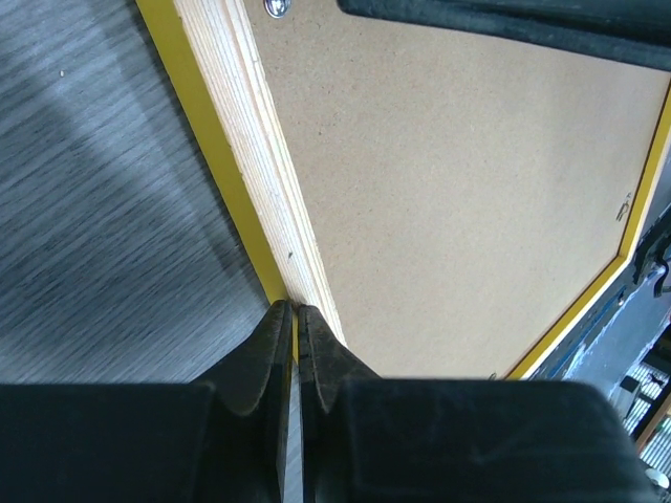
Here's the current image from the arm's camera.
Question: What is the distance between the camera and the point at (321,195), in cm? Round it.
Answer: 15 cm

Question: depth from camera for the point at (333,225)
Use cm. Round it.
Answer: 16 cm

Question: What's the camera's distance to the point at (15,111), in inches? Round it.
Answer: 3 in

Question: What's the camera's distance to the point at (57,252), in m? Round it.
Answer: 0.11 m

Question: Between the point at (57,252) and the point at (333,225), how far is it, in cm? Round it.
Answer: 9 cm

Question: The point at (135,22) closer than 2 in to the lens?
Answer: No

